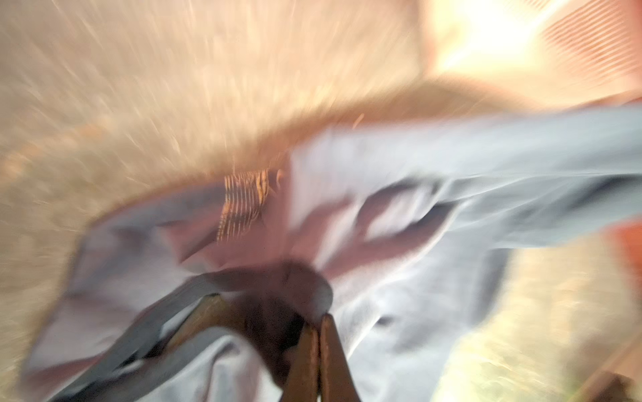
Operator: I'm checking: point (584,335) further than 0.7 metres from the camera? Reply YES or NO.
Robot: NO
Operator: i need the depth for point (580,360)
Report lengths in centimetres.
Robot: The depth is 33.8 centimetres.
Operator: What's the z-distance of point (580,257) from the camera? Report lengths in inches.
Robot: Close to 15.4 inches.
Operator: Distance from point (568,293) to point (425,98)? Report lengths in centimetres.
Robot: roughly 37.5 centimetres
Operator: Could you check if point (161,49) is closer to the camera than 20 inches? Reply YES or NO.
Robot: YES
